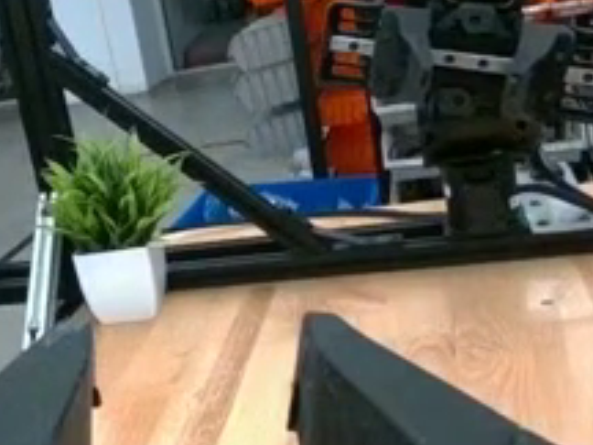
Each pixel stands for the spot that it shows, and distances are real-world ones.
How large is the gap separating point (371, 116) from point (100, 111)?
1.935m

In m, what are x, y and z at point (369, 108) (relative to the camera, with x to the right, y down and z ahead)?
(0.192, -0.327, 2.633)

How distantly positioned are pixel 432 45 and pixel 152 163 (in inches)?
10.48

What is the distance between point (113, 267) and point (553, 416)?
35.5 centimetres

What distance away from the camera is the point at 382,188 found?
2.511 meters

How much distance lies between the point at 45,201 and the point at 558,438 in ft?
1.452

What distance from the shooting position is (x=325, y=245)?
791mm

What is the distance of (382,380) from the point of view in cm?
9.0

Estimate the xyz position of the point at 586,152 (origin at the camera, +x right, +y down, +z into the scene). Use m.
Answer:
(0.667, -0.170, 2.307)

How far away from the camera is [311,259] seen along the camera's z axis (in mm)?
792

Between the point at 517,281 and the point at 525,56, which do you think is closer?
the point at 525,56

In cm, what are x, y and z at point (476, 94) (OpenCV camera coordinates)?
(11.1, -8.3, 60.9)

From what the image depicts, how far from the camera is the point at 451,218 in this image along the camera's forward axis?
2.564 feet

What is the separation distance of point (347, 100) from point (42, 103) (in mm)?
2010

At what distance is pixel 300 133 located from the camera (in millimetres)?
2942

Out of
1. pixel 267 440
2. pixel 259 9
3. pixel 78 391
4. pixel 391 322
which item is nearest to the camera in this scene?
pixel 78 391

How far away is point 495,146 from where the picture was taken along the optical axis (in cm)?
74.8

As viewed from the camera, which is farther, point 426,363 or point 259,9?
point 259,9

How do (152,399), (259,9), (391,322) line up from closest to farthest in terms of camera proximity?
1. (152,399)
2. (391,322)
3. (259,9)

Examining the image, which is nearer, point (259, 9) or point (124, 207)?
point (124, 207)

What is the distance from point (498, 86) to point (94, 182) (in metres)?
0.319

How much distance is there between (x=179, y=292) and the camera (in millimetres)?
814

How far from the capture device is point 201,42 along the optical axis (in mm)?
5114
